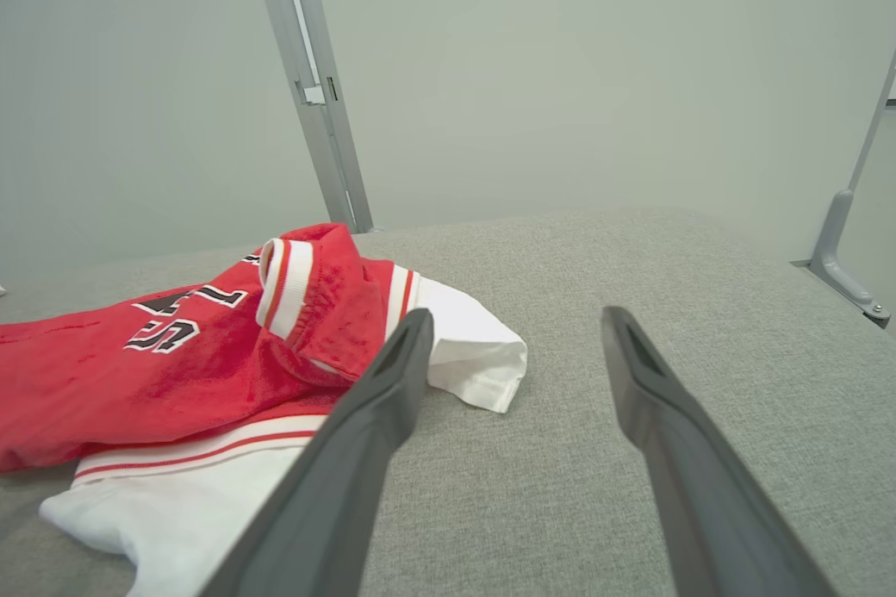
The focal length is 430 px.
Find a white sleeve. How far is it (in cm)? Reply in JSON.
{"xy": [477, 358], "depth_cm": 24.0}
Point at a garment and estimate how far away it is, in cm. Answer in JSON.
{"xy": [144, 374], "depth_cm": 21.6}
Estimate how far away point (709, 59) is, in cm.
70.0
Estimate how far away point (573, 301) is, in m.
0.330
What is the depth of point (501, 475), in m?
0.211
